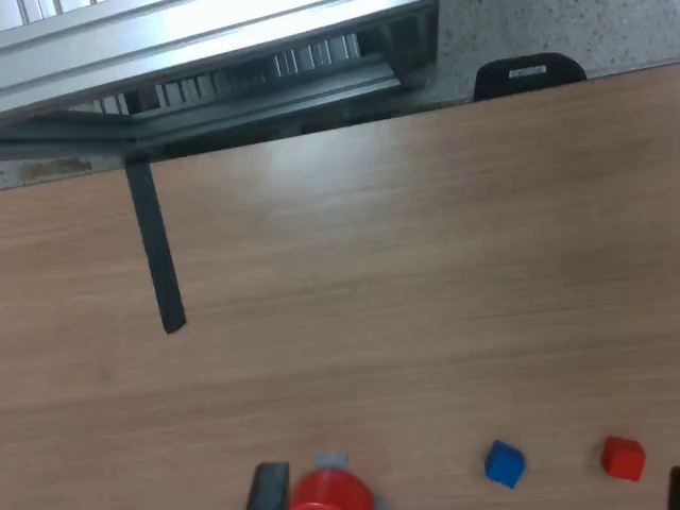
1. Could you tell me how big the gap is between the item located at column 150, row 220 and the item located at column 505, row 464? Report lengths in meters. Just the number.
0.298
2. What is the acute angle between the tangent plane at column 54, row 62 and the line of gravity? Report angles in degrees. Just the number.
89
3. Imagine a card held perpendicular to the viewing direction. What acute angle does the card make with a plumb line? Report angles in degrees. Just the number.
77
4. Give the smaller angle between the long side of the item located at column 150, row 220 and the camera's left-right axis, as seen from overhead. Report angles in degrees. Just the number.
79
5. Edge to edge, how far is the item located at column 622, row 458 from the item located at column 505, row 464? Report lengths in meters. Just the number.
0.065
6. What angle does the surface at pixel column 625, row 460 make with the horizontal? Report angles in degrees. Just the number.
2
